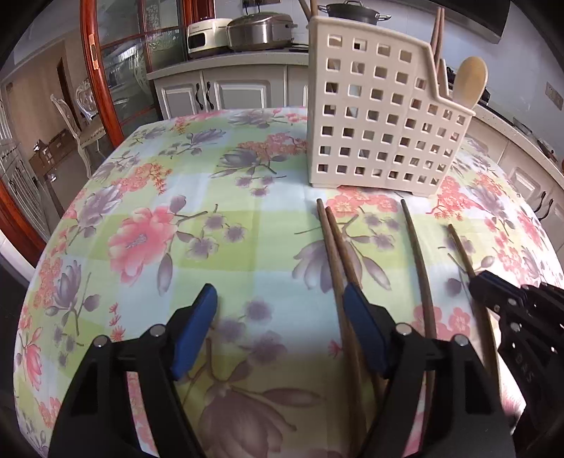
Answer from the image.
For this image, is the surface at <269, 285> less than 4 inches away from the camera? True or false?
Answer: false
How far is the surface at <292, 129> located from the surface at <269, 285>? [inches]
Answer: approximately 9.2 inches
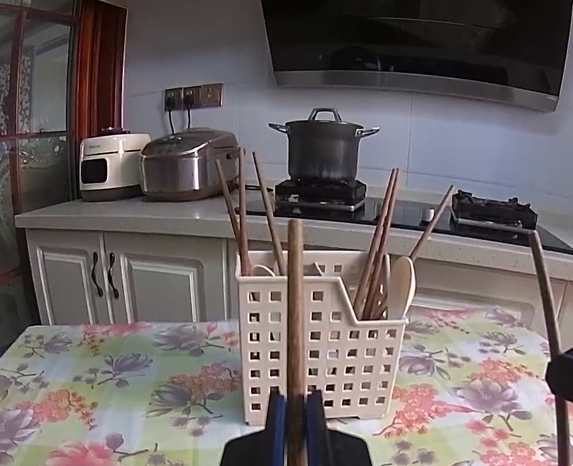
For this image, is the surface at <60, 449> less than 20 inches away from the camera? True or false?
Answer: true
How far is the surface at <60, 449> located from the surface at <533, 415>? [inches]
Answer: approximately 19.1 inches
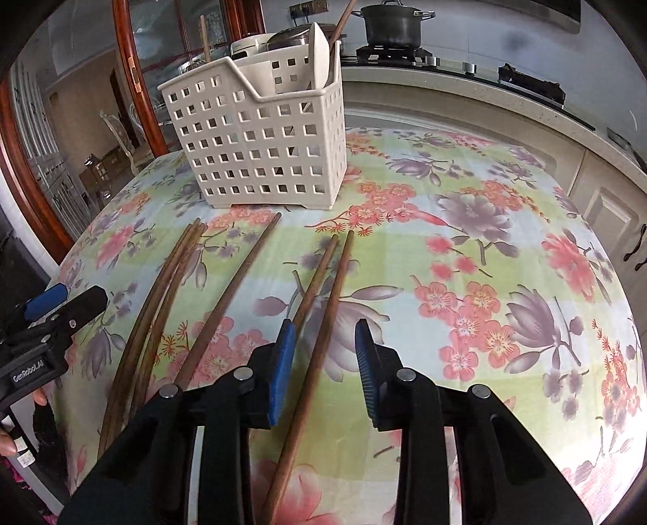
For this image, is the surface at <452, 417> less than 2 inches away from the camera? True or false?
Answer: false
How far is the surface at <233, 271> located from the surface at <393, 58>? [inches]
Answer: approximately 31.9 inches
